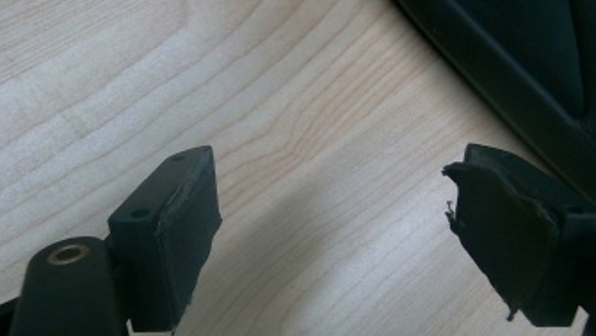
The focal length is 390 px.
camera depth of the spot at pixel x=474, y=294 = 0.156 m
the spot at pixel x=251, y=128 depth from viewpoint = 0.153 m
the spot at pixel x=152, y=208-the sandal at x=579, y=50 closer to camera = The spot at pixel x=152, y=208
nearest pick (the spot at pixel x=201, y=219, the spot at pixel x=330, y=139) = The spot at pixel x=201, y=219
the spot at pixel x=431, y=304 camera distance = 0.152 m
